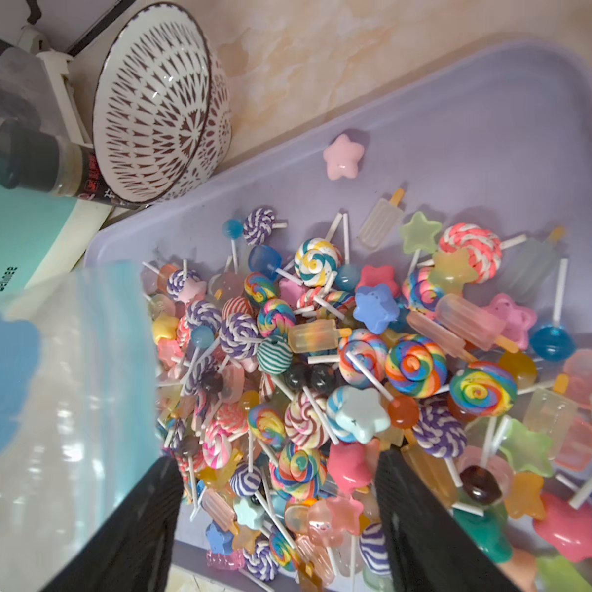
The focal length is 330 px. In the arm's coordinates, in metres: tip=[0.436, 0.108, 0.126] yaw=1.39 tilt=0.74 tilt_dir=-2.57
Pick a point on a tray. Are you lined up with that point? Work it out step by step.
Tray: at (488, 138)
Going straight down, the gripper lands at: (363, 408)
Offset right in the picture ≈ 0.053 m
Offset up in the picture ≈ 0.125 m
Picture right, in the arm's axes = (cos(yaw), sin(yaw)) = (cos(1.39), sin(1.39)) = (0.180, 0.984)
Picture up, in the arm's axes = (-sin(yaw), cos(yaw)) = (-0.984, 0.180)
Move = offset right × picture right + offset up × picture up = 0.053 × (0.180, 0.984) + 0.125 × (-0.984, 0.180) = (-0.113, 0.075) m
Goal = tip + move = (0.436, 0.108) + (-0.113, 0.075) = (0.323, 0.183) m
Distance to move = √((-0.113)² + 0.075²) = 0.136 m
Lined up (within 0.02 m)? 0.136 ≥ 0.02, so no
